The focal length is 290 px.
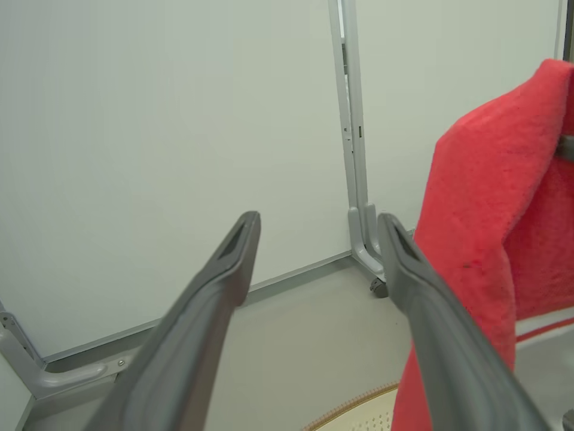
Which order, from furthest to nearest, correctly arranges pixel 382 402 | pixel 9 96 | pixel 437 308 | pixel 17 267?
pixel 17 267, pixel 9 96, pixel 382 402, pixel 437 308

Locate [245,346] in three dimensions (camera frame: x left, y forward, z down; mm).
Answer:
(110, 802, 351)

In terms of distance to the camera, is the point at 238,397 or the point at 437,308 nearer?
the point at 437,308

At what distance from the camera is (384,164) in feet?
3.12

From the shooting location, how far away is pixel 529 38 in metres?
1.01

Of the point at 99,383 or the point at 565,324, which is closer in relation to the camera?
the point at 565,324

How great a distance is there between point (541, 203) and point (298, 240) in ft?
2.61

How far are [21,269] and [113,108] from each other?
1.407ft

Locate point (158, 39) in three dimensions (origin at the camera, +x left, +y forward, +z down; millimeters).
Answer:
(285, 646, -389)

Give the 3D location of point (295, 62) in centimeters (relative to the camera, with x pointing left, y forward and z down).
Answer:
(-2.3, 76.0, -40.6)

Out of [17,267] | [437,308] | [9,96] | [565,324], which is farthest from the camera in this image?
[17,267]

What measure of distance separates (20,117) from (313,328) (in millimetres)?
832

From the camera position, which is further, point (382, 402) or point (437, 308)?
point (382, 402)

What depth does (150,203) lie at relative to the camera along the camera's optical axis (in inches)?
29.43

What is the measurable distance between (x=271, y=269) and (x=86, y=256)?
48.3 centimetres

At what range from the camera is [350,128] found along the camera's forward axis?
2.865ft

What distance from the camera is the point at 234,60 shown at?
711mm

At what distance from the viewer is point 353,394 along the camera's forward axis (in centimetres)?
61.7

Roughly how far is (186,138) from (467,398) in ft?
2.52

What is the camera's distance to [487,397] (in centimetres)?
5.1

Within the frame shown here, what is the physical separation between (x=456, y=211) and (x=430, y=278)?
0.290ft

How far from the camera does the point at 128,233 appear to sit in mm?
752

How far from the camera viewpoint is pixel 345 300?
34.96 inches
